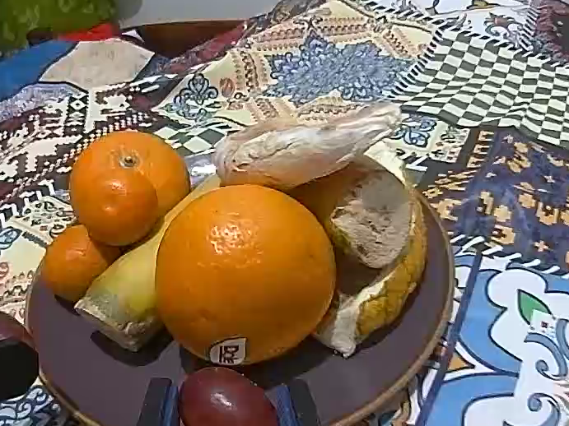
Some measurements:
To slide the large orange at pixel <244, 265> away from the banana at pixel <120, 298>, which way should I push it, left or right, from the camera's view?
Right.
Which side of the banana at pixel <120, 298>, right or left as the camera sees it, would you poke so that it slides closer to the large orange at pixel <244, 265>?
Left.
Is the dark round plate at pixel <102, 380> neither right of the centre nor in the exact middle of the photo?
Yes.
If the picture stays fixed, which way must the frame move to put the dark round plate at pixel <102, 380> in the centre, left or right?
Left.
